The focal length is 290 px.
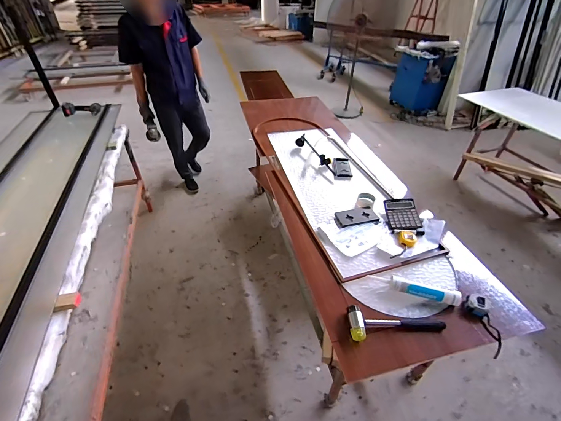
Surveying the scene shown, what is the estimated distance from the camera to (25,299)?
895 mm

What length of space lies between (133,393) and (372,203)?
151.0cm

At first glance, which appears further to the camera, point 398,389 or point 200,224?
point 200,224

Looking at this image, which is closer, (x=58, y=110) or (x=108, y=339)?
(x=108, y=339)

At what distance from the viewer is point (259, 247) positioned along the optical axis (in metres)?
2.284

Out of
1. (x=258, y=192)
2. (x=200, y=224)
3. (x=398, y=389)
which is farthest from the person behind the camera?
(x=258, y=192)

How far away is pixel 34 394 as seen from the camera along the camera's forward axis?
76.3 cm

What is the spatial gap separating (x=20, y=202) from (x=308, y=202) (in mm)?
1239

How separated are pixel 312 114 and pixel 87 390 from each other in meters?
2.119

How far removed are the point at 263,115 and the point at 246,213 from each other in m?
0.888

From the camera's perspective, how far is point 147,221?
2461 mm

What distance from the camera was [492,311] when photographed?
95.8 centimetres

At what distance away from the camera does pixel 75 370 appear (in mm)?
1512

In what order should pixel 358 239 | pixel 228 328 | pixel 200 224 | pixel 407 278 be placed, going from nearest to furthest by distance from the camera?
pixel 407 278
pixel 358 239
pixel 228 328
pixel 200 224

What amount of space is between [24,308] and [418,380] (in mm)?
1719

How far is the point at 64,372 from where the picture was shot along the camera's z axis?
149.6 cm

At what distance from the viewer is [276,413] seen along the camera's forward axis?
1.386 m

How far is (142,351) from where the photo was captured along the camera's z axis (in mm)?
1600

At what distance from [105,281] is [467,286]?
2121 mm

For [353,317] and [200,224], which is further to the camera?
[200,224]

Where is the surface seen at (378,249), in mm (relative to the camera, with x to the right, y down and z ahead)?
(390, 154, 1143)

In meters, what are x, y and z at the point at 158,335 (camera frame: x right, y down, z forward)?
(-0.712, 0.729, 1.683)

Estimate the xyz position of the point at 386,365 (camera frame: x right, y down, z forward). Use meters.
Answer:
(0.312, 0.456, 0.848)
